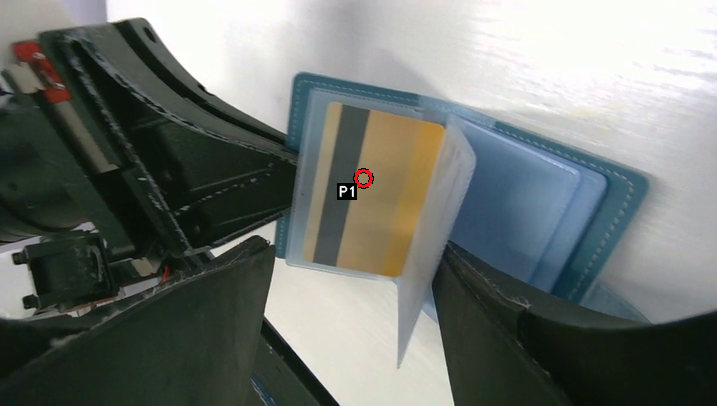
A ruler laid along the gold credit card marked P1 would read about 3 inches.
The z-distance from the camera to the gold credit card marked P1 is 6 inches.
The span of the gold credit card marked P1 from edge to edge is 2 inches.
